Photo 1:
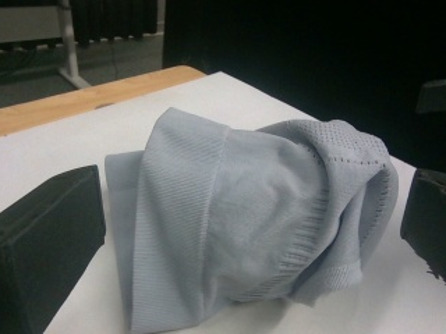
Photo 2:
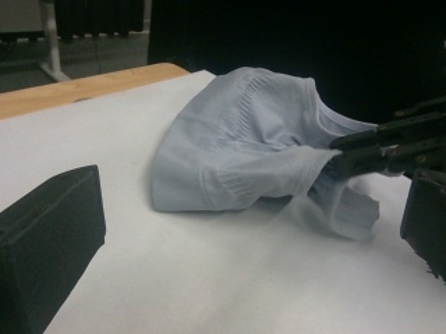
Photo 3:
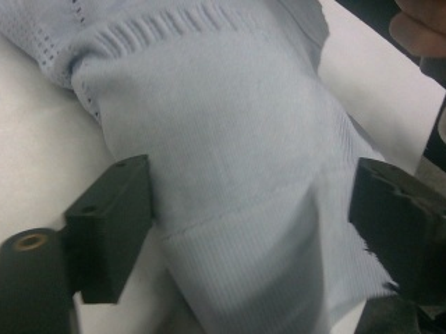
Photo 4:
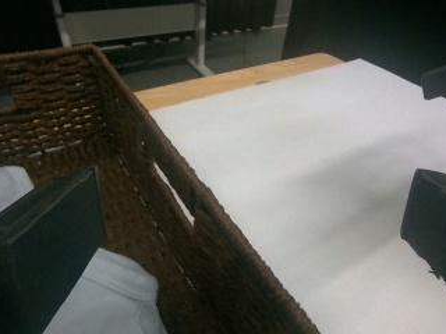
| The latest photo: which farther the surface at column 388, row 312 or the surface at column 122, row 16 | the surface at column 122, row 16 |
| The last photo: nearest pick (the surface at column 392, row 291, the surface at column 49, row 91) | the surface at column 392, row 291 |
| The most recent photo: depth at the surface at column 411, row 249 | 29.6 cm |
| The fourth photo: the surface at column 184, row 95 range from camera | 52.8 cm |
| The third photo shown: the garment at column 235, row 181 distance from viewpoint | 9.5 cm |
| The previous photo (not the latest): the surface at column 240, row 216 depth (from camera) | 9.2 cm |
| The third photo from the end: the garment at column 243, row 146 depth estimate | 33.9 cm |
